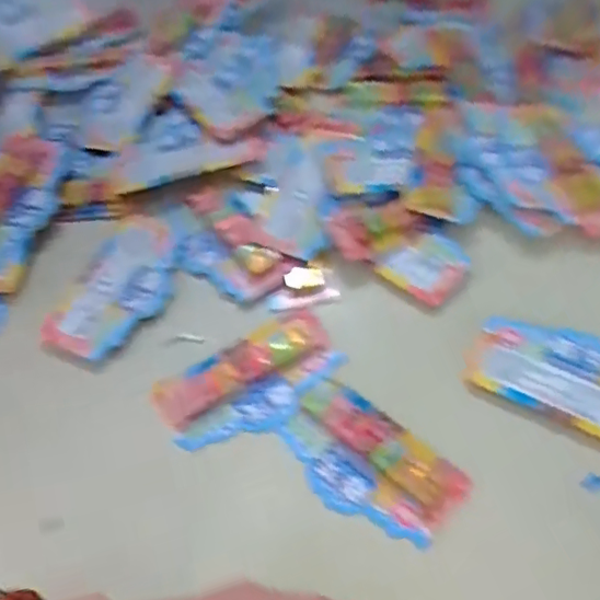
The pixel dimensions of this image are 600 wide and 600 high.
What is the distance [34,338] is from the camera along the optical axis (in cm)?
50.3

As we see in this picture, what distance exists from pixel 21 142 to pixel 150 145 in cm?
12.5

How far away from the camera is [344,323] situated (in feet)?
1.689

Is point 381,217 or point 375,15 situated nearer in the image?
point 381,217

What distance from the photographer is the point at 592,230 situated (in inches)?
20.60

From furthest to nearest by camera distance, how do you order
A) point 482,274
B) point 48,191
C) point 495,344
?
1. point 48,191
2. point 482,274
3. point 495,344

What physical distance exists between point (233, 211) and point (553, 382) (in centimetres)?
31.0

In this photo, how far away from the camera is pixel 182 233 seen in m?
0.563

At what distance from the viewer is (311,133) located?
614 mm

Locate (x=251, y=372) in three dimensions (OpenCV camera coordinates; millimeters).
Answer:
(-39, 58, 488)

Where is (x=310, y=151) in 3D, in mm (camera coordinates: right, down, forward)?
(10, -143, 587)

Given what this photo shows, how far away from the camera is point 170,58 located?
27.42 inches

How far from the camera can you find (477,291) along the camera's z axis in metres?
0.520

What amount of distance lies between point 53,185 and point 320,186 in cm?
25.3

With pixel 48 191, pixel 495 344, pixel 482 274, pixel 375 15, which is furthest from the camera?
pixel 375 15

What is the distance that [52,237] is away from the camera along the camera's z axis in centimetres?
57.0

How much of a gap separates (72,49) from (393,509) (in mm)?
586

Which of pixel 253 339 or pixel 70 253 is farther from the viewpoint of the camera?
pixel 70 253

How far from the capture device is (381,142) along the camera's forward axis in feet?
1.925

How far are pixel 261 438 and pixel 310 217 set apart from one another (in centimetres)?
19.8

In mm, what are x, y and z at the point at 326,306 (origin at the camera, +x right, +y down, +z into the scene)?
(23, 5, 519)

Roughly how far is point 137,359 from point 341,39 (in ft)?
1.443

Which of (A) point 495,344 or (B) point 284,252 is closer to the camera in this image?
(A) point 495,344
